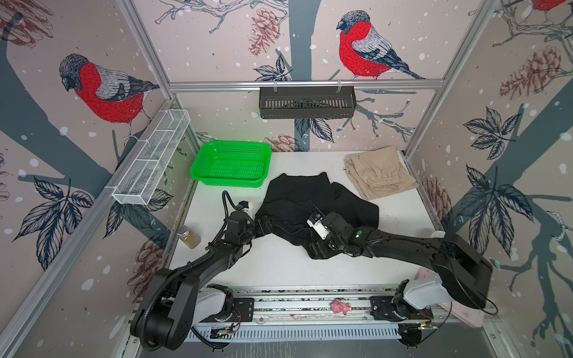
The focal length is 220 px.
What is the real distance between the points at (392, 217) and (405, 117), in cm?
49.9
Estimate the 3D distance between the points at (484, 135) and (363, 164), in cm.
49.9
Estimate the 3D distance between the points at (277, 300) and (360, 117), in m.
0.897
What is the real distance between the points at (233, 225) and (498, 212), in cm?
85.3
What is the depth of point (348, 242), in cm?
64.1
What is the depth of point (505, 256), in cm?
67.9
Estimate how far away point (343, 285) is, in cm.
80.8
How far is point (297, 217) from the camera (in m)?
0.926
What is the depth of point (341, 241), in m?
0.644
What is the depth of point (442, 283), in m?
0.461
